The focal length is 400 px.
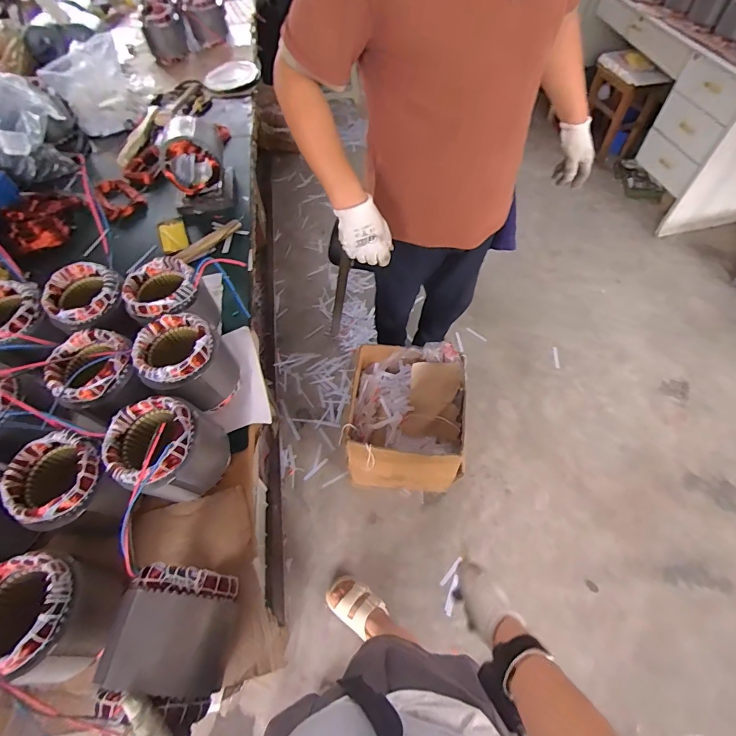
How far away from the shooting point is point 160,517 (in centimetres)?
73.9

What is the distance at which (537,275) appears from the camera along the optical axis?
195.0 centimetres

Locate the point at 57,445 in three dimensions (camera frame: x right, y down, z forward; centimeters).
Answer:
(-51.6, 12.9, 67.1)

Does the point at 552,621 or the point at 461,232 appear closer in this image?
the point at 461,232

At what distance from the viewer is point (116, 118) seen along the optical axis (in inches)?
57.66

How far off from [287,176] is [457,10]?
2.03 m

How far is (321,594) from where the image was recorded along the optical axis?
1.36 meters

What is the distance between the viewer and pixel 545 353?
1805 millimetres

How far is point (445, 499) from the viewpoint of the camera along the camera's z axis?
1.48 m

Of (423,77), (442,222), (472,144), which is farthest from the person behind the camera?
(442,222)

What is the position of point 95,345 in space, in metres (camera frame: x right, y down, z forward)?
(-0.523, -0.043, 0.774)

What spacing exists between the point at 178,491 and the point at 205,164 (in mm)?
930

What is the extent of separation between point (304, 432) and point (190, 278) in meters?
0.95

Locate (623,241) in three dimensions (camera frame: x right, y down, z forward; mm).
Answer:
(1357, -674, 2142)

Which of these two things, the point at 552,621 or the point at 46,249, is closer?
the point at 46,249

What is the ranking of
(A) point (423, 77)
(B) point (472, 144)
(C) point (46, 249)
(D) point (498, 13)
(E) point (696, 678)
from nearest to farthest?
1. (D) point (498, 13)
2. (A) point (423, 77)
3. (B) point (472, 144)
4. (C) point (46, 249)
5. (E) point (696, 678)

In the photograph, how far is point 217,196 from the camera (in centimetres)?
119.4

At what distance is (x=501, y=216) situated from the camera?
95.2 cm

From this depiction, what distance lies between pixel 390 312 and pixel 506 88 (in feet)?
2.46

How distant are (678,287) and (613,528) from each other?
132.5 centimetres

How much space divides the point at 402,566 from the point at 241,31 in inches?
98.04

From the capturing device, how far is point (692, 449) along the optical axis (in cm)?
155.0

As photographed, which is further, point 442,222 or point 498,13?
point 442,222
